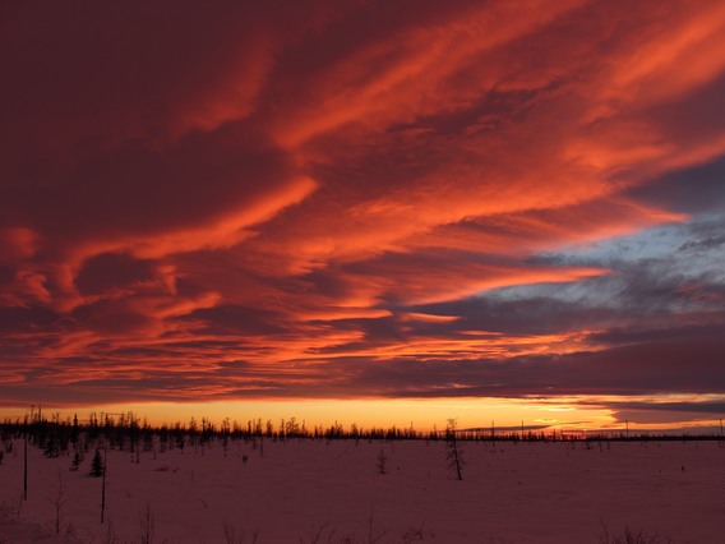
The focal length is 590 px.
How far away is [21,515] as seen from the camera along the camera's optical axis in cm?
1452

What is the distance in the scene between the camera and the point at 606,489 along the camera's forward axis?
23046 millimetres

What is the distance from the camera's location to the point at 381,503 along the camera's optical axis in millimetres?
20600

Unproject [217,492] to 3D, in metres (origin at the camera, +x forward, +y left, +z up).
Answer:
(22.17, 5.43, -8.28)

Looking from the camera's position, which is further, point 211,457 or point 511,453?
point 511,453

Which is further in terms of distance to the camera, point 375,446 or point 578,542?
point 375,446

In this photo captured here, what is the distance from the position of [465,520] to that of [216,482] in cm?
1175

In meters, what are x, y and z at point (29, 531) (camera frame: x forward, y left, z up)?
(10.62, 5.96, -4.67)

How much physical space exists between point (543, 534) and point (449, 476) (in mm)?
12693

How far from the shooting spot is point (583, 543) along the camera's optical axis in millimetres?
14081

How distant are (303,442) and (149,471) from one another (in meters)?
28.5

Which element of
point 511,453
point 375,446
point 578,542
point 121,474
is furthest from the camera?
point 375,446

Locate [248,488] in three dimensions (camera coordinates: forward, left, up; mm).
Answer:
(23544, 4550, -8637)

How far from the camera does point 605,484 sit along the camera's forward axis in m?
24.5

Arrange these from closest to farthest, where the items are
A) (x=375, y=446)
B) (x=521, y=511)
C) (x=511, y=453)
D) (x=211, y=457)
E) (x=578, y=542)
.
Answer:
(x=578, y=542)
(x=521, y=511)
(x=211, y=457)
(x=511, y=453)
(x=375, y=446)

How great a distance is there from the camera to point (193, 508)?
61.1ft

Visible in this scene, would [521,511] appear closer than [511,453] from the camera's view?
Yes

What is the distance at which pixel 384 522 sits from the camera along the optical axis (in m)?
17.1

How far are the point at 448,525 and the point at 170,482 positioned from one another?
12668 millimetres

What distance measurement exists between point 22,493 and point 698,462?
32.3 meters

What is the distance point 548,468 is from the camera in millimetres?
31262

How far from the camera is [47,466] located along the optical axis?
27.3 metres

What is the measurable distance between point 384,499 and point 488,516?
446 centimetres
